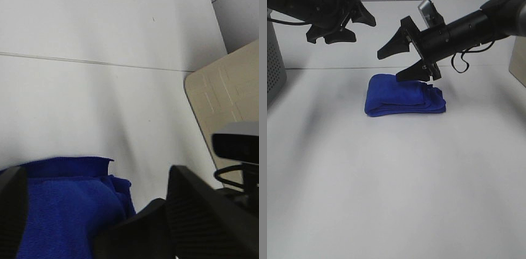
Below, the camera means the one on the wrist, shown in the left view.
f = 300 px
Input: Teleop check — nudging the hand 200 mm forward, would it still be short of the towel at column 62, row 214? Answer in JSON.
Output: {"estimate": false}
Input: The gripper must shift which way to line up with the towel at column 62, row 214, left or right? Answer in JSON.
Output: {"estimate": "left"}
